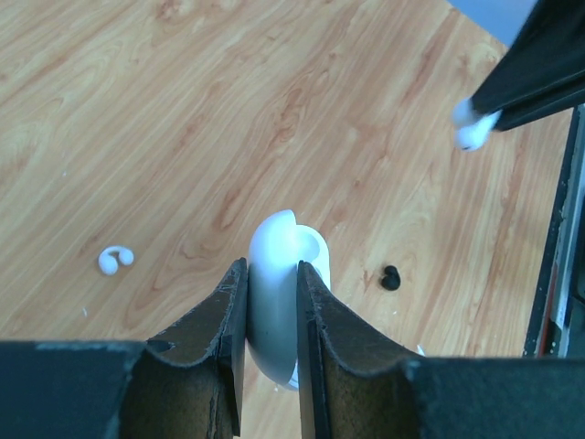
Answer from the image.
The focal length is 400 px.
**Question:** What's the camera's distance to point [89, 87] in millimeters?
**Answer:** 385 millimetres or so.

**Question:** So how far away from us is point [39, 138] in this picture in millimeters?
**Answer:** It's about 350 millimetres away.

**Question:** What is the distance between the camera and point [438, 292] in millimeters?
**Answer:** Approximately 443 millimetres.

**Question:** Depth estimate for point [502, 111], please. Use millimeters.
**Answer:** 174 millimetres, roughly.

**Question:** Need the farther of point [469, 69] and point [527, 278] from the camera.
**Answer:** My answer is point [469, 69].

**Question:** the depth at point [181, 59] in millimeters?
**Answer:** About 435 millimetres from the camera.

